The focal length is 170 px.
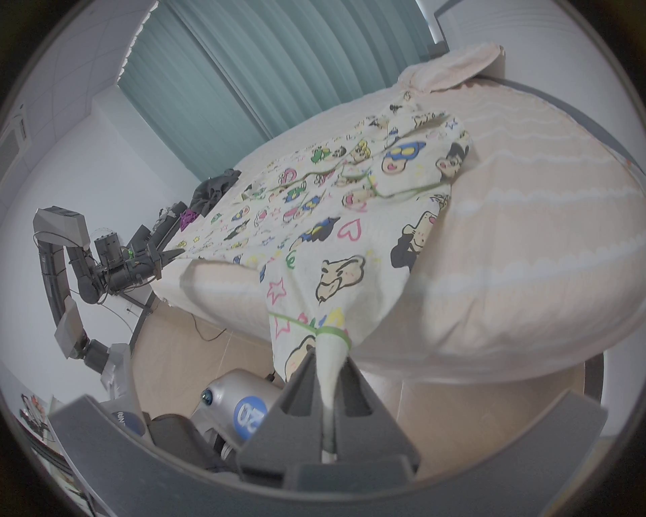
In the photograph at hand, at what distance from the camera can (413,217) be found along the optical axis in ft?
0.378

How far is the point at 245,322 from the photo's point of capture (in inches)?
9.97

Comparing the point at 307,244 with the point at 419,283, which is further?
the point at 307,244

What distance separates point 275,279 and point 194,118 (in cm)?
254.6

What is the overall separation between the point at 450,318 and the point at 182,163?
3.210 m

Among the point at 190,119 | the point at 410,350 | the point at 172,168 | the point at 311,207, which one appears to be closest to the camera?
the point at 410,350

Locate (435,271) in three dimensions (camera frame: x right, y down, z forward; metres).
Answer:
(0.079, 0.009, 0.109)

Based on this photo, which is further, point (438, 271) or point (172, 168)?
point (172, 168)

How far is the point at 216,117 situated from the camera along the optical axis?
1404 millimetres

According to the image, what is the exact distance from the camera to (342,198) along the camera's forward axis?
0.662 ft

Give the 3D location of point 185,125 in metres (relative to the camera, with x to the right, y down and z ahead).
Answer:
(-1.696, -1.652, 1.455)

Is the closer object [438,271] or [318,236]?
[438,271]

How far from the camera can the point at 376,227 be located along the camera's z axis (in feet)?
0.400

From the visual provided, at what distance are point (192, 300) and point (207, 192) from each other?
61.7 centimetres

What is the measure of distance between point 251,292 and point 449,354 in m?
0.221

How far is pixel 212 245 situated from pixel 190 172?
9.089 feet

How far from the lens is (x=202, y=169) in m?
2.016

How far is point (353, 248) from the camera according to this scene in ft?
0.390

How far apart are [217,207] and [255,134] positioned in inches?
57.90

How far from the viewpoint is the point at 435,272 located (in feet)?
0.355

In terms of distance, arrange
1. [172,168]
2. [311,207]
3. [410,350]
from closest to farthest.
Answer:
[410,350]
[311,207]
[172,168]

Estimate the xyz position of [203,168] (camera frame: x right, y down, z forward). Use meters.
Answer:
(-1.691, -1.275, 1.993)

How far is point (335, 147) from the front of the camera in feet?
1.140
